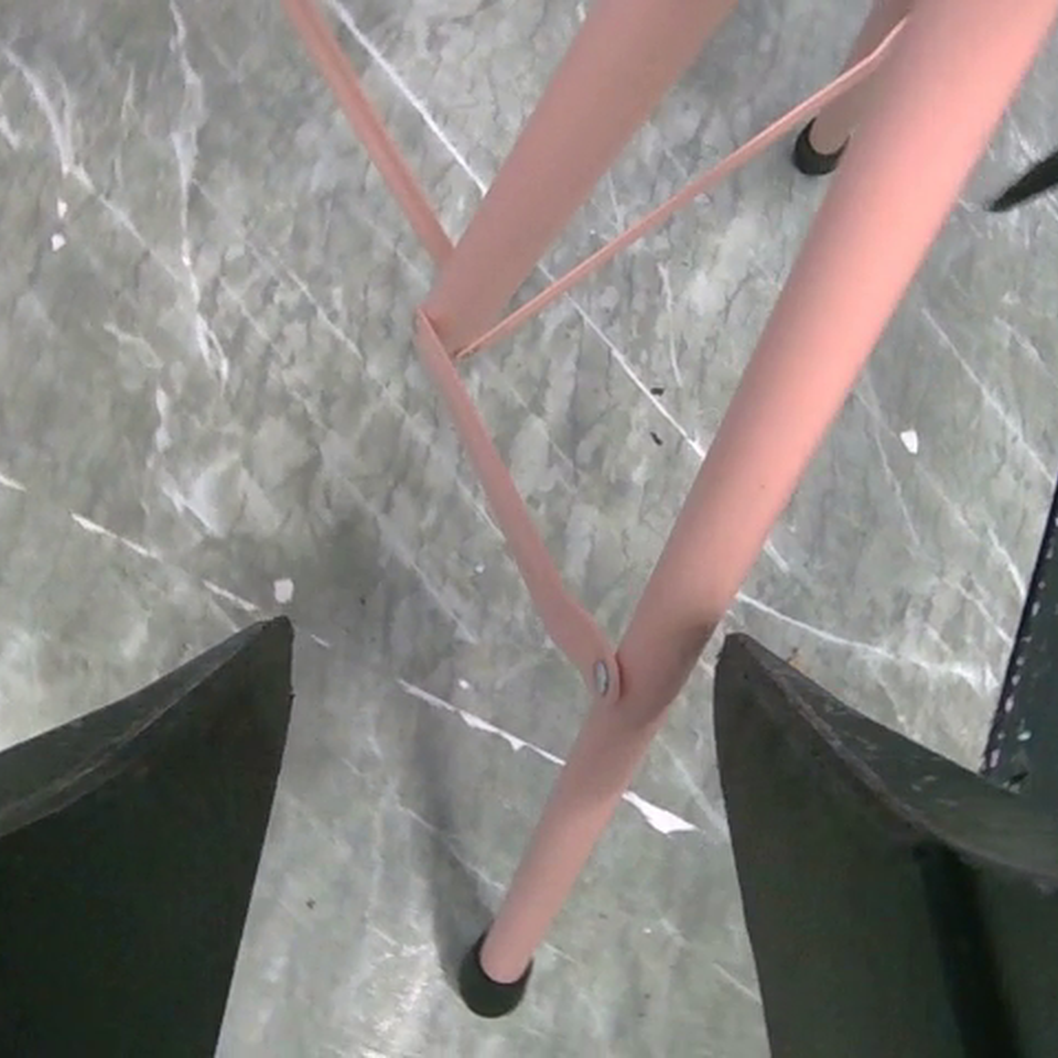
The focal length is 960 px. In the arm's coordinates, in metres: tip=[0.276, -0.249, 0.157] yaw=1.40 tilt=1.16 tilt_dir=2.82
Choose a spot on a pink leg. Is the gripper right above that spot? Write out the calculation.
Pink leg: at (638, 42)
Where the gripper would land: (364, 703)
Error right in the picture ≈ 0.015 m
Error up in the picture ≈ 0.100 m
Picture right, in the arm's axes = (cos(yaw), sin(yaw)) = (cos(1.40), sin(1.40)) = (0.170, 0.985)
Picture up, in the arm's axes = (-sin(yaw), cos(yaw)) = (-0.985, 0.170)
Move = error right × picture right + error up × picture up = 0.015 × (0.170, 0.985) + 0.100 × (-0.985, 0.170) = (-0.096, 0.032) m
Goal = tip + move = (0.276, -0.249) + (-0.096, 0.032) = (0.180, -0.217) m
Length of the move = √((-0.096)² + 0.032²) = 0.101 m
Lined up (within 0.02 m)? 0.101 ≥ 0.02, so no
